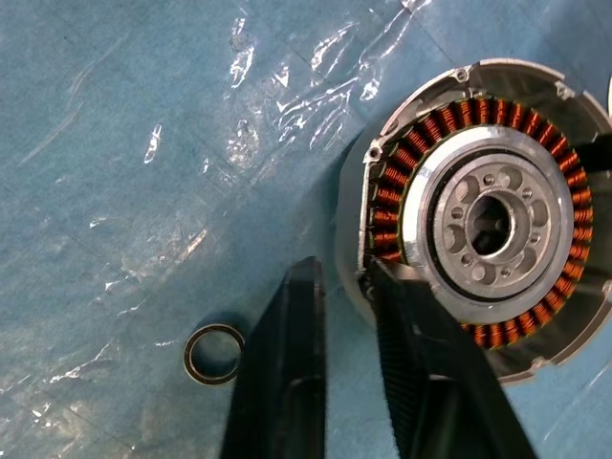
Camera distance of the spot at pixel (478, 33)? Answer: 139 millimetres.
From where this photo was taken, how far away is the spot at pixel (502, 329)? Answer: It's roughly 112 millimetres from the lens.
Checking: how far is the spot at pixel (395, 49) from my camera right now? Answer: Estimated at 132 millimetres.
I need to know: is the spot at pixel (276, 84) over 64 millimetres from the camera? Yes or no? Answer: Yes
Say the depth of the spot at pixel (63, 317). Answer: 113 millimetres.
Estimate the distance between the camera and the spot at pixel (603, 193). Answer: 114 millimetres or so.
What's the distance from my viewpoint to the spot at pixel (97, 40)? Answer: It's 110 millimetres away.
How far apart, point to point, are the spot at pixel (603, 193) and the spot at pixel (63, 317)? Answer: That's roughly 169 millimetres.
